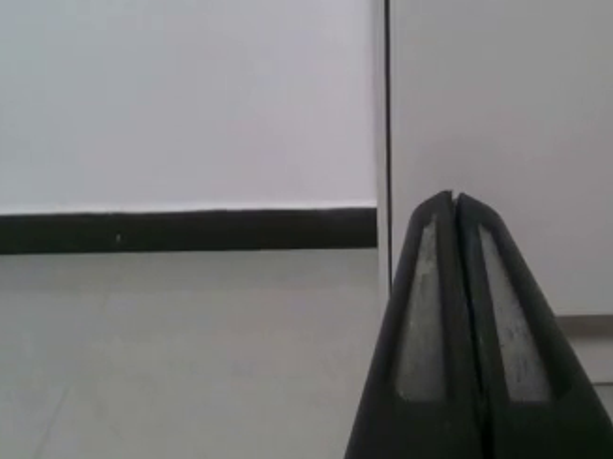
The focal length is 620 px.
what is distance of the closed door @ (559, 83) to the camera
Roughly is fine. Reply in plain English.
It's 49 cm away.

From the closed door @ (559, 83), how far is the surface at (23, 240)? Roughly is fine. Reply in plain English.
Approximately 84 cm.

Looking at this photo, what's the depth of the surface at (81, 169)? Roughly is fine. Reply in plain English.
About 93 cm.

